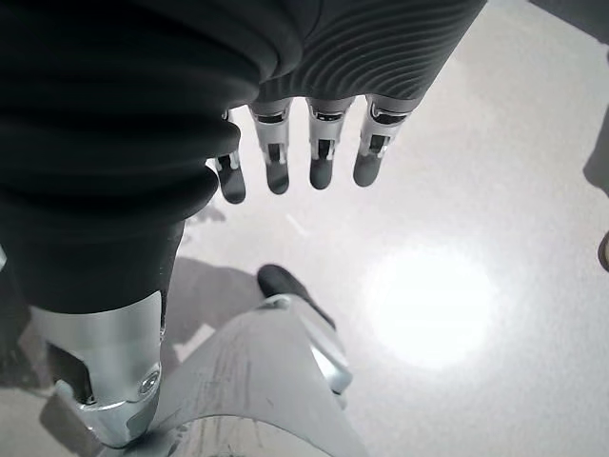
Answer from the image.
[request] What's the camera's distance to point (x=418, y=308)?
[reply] 577 mm
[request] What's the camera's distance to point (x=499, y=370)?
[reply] 551 mm
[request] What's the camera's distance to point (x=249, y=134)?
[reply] 641 mm
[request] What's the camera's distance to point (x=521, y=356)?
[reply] 548 mm
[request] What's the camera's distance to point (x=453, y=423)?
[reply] 557 mm
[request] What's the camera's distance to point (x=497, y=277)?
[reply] 562 mm
